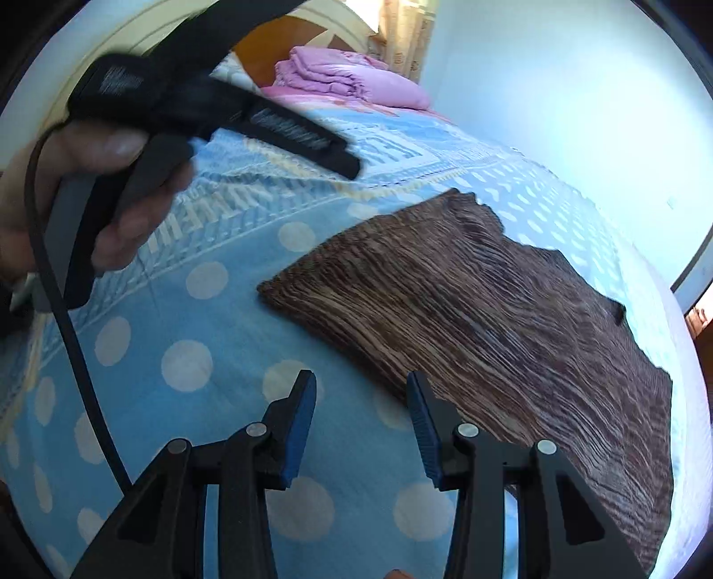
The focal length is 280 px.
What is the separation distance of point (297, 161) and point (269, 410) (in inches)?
11.45

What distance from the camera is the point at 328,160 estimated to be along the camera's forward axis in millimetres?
107

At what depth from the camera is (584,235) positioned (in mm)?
404

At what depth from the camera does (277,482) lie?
2.46 inches

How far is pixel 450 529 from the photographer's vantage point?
3.53 inches

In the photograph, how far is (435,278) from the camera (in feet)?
0.594

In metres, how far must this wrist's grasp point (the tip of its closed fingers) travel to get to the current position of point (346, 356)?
0.018

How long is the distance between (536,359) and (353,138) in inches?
16.32

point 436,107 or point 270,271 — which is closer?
point 270,271

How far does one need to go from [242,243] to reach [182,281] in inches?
2.00

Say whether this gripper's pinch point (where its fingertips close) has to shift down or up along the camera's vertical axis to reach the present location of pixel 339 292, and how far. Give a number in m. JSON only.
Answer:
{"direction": "up", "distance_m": 0.045}

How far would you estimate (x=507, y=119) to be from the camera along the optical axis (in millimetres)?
1464

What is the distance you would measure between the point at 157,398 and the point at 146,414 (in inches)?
0.42

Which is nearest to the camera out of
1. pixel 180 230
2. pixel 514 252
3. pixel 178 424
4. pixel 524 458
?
pixel 524 458

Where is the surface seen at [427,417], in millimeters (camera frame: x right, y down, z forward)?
(23, 37, 84)

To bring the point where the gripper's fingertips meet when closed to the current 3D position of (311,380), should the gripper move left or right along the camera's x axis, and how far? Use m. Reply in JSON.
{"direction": "left", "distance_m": 0.021}

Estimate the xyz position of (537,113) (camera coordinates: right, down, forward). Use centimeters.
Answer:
(128.3, -139.2, 128.0)

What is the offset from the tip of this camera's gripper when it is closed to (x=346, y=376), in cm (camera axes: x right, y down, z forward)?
(-0.8, -0.1, 0.6)

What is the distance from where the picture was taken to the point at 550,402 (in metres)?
0.136

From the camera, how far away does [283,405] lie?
88 millimetres

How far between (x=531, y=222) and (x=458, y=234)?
0.213 meters

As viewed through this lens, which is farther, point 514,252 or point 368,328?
point 514,252

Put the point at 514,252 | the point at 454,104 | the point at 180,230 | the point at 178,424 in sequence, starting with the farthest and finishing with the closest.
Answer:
the point at 454,104 → the point at 514,252 → the point at 180,230 → the point at 178,424

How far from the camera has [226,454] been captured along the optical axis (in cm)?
6.2

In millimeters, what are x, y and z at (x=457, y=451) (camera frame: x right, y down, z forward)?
(29, 43, 69)

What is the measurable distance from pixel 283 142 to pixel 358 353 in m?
0.106

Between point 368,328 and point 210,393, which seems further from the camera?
point 368,328
